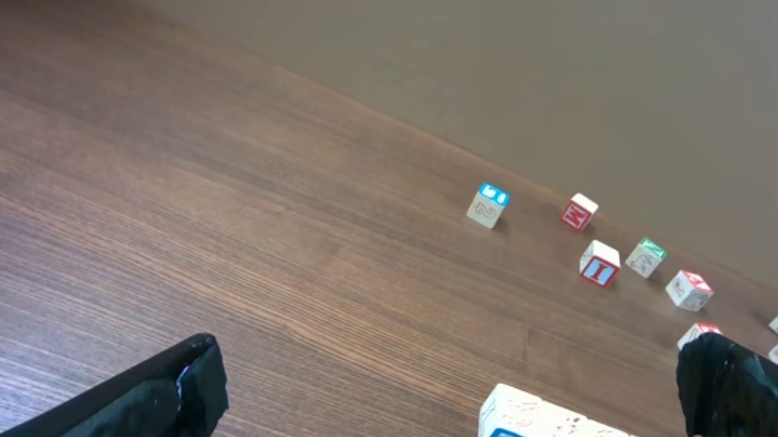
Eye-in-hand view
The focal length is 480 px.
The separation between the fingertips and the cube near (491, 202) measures 0.385 m.
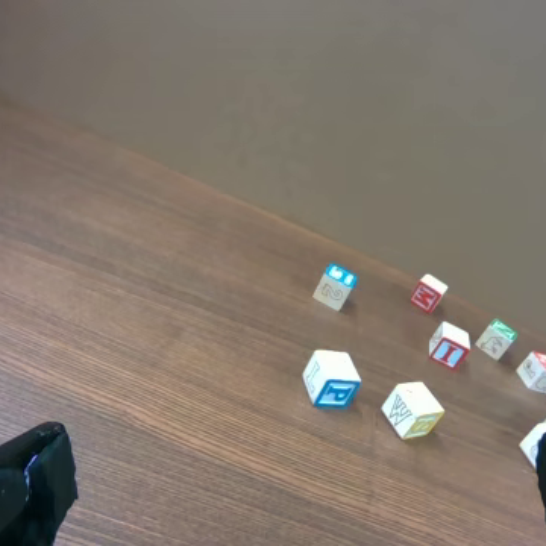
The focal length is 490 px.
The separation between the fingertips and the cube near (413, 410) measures 0.288 m.
